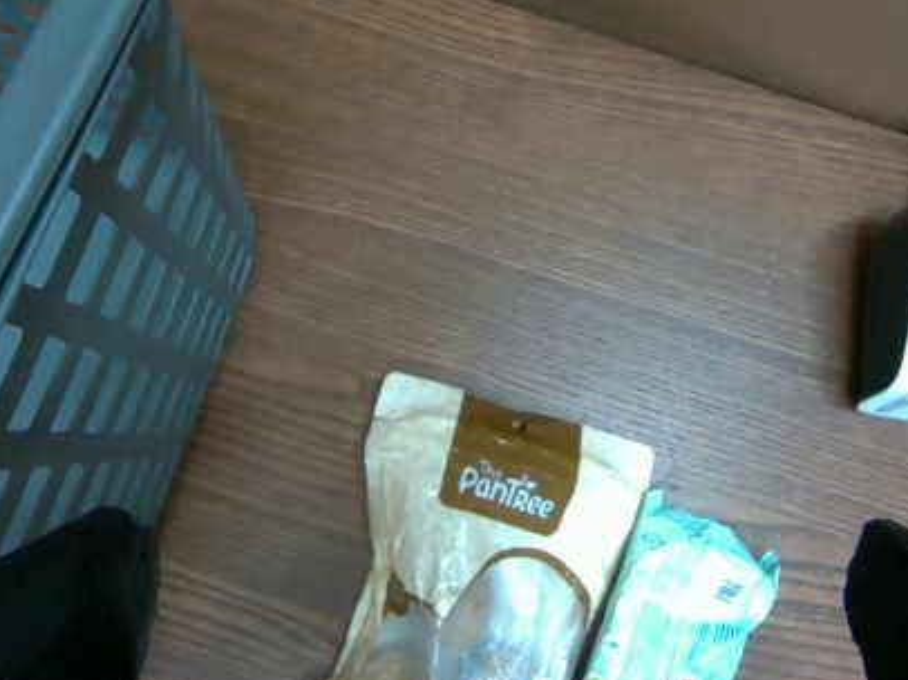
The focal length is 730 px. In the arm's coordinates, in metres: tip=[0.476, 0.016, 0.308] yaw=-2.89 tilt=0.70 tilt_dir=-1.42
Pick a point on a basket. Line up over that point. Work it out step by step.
Basket: pixel (14, 215)
Spot straight below the gripper: (445, 494)
Offset right in the image ~ -0.086 m
Offset up in the image ~ 0.056 m
Image right, in the arm's axes = (cos(yaw), sin(yaw)) = (cos(-2.89), sin(-2.89)) = (-0.969, -0.249)
Image up, in the arm's axes = (-sin(yaw), cos(yaw)) = (0.249, -0.969)
Move = offset right * image right + offset up * image up = -0.086 * (-0.969, -0.249) + 0.056 * (0.249, -0.969) = (0.097, -0.033) m
New position = tip + move = (0.476, 0.016) + (0.097, -0.033) = (0.573, -0.017) m
Length of the move = sqrt(0.097**2 + (-0.033)**2) = 0.102 m
Lined up before the move (within 0.02 m)? 0.102 >= 0.02, so no
